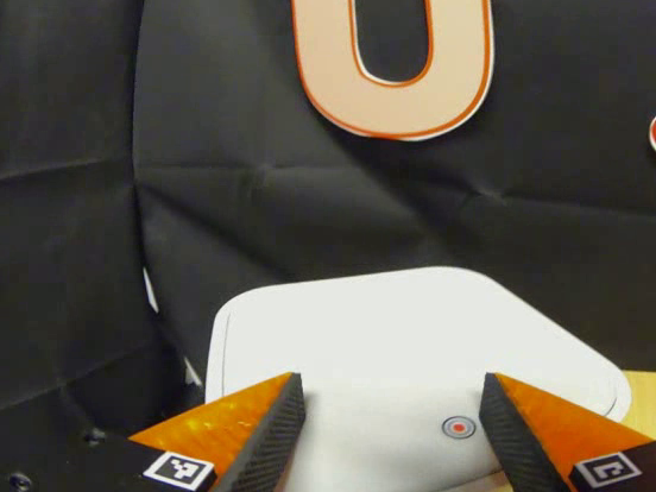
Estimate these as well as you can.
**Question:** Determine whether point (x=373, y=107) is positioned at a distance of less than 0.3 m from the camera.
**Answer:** no

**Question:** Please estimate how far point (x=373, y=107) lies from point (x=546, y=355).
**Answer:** Roughly 0.350 m in a straight line.

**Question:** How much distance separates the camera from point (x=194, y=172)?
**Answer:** Depth: 0.595 m.

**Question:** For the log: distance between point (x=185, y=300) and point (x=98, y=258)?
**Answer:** ~0.204 m

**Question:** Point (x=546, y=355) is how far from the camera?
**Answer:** It's roughly 0.178 m from the lens.

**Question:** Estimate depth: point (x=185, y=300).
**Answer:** Looks like 0.737 m.

